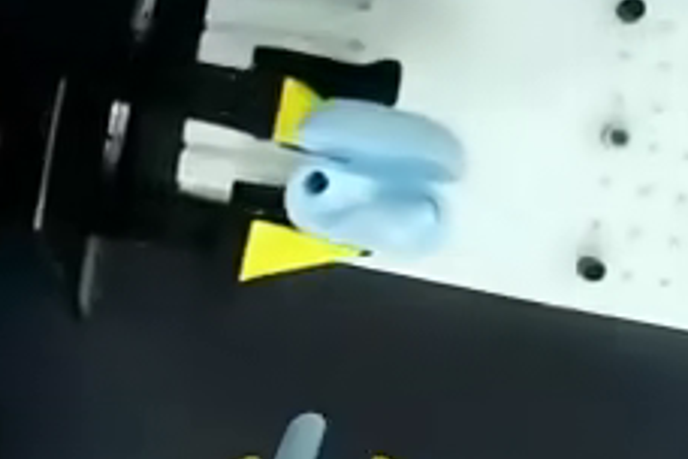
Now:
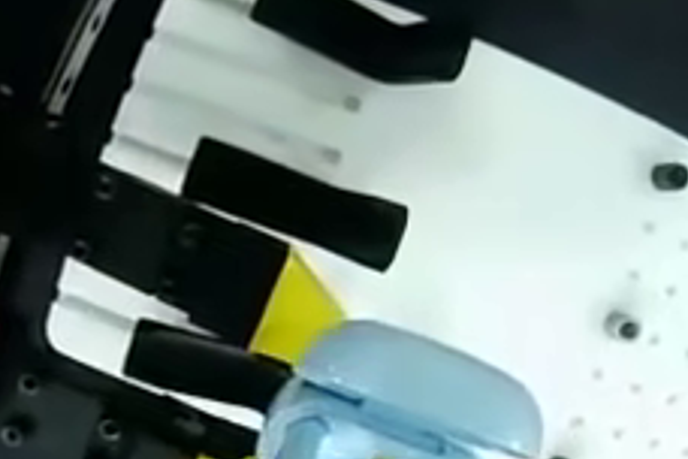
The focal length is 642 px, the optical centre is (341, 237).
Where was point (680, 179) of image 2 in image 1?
[639, 10]
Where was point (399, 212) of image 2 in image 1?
[394, 65]
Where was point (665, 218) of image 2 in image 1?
[638, 46]
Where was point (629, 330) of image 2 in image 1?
[620, 137]
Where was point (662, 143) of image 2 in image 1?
out of view
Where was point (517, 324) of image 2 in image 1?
[524, 146]
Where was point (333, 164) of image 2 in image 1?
[357, 50]
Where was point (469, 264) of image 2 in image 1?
[474, 104]
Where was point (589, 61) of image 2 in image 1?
out of view
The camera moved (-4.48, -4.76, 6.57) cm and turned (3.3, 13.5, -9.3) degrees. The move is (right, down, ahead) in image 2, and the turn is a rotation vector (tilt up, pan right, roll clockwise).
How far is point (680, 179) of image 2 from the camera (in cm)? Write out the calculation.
Match in image 1: (639, 10)
Lens distortion: too large to triangulate
Estimated depth ≈ 21.8 cm
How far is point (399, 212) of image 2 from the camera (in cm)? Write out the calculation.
Match in image 1: (394, 65)
Lens distortion: small
With the camera's turn undone = (394, 65) rotated by (-3.3, -13.5, 9.3) degrees = (267, 102)
Shift in x = 267 - 399 = -132 px
Pixels from centre = 267 - 341 = -74 px
Depth = (focal length * move right - pixels from centre * move ahead) / shift = (642 * (-4.48) - (-74) * 6.57) / (-132) = (-2876.16 - (-486.18)) / (-132) = -2389.98 / (-132) = 18.1 cm
